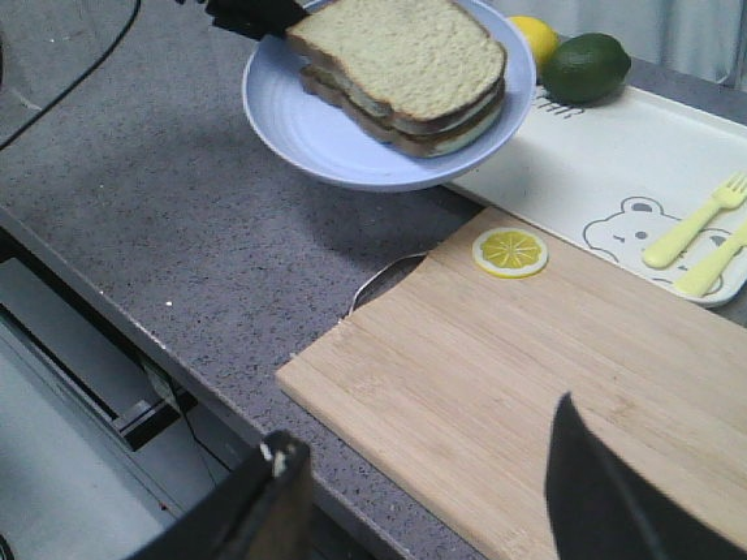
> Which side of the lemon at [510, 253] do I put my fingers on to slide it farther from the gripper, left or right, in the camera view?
left
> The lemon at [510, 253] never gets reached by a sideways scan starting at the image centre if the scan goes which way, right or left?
left
